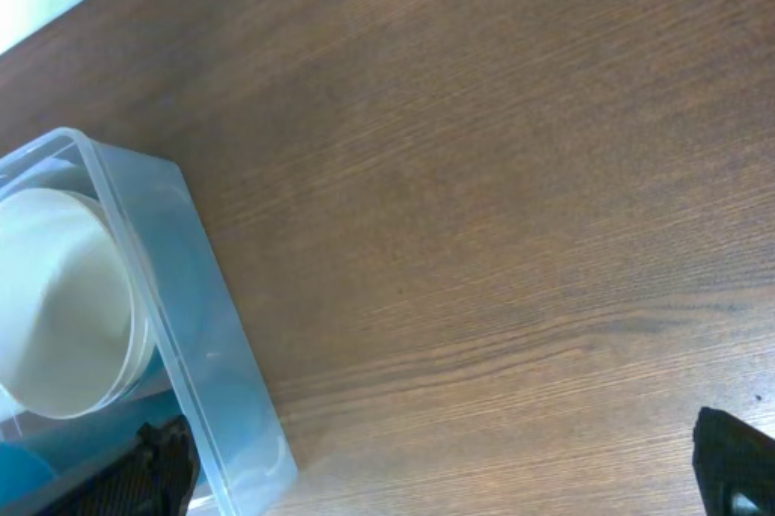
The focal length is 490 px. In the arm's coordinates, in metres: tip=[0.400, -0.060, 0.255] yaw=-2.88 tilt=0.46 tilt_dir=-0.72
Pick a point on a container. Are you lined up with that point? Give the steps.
Container: at (68, 163)
Going straight down, the gripper lands at: (532, 295)
Error right in the image: about -0.320 m
Error up in the image: about 0.091 m
Image right, in the arm's axes = (cos(yaw), sin(yaw)) = (cos(-2.88), sin(-2.88)) = (-0.966, -0.259)
Image up, in the arm's axes = (-sin(yaw), cos(yaw)) = (0.259, -0.966)
Move = error right * image right + error up * image up = -0.320 * (-0.966, -0.259) + 0.091 * (0.259, -0.966) = (0.333, -0.005) m
New position = tip + move = (0.400, -0.060) + (0.333, -0.005) = (0.733, -0.065) m
Distance to move = sqrt(0.333^2 + (-0.005)^2) = 0.333 m
Lined up (within 0.02 m)? 0.333 >= 0.02, so no
